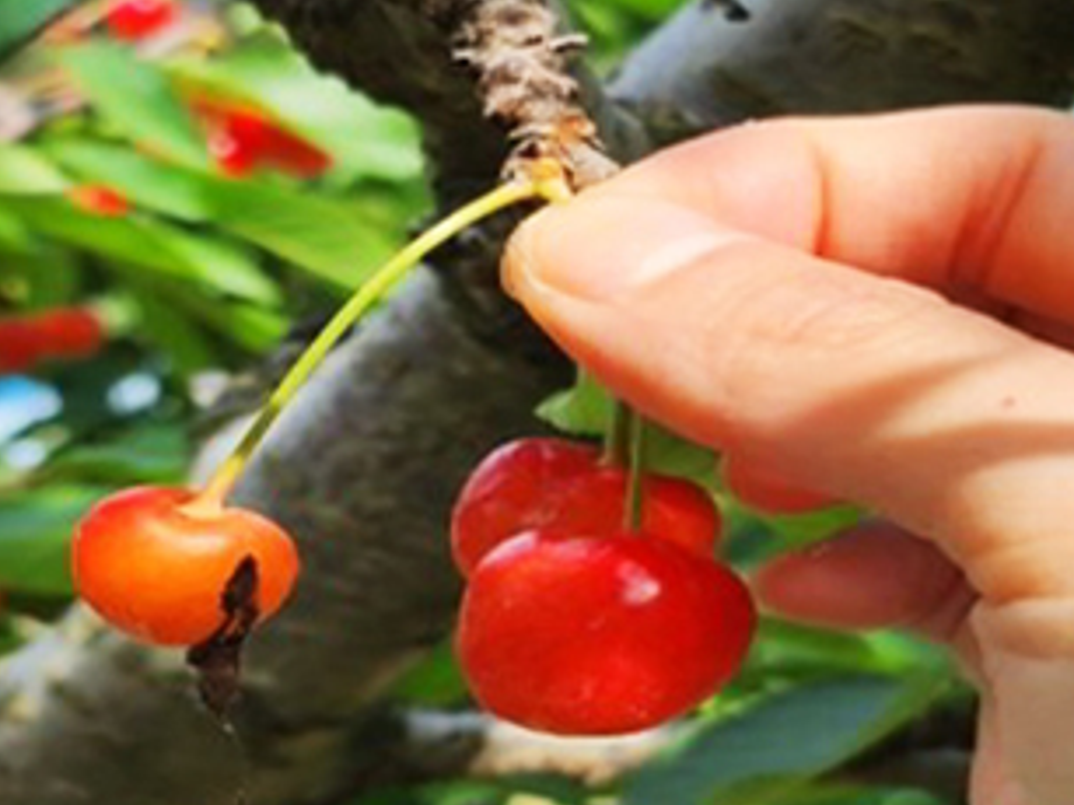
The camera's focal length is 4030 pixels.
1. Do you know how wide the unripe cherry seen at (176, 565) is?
About 1.5 centimetres
